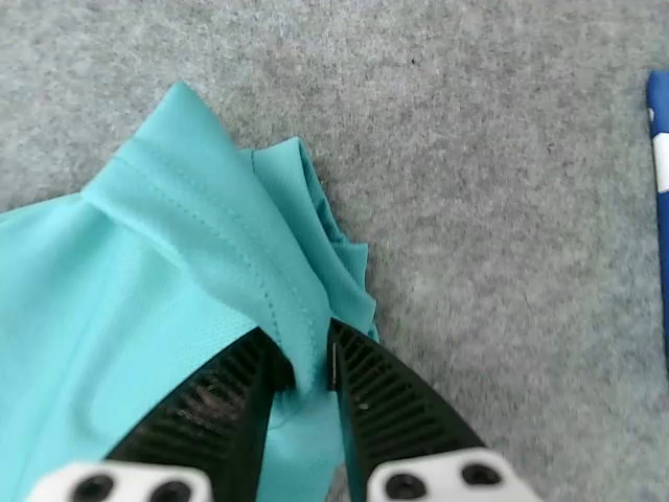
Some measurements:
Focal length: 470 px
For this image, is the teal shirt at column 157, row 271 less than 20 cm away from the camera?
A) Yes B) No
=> A) Yes
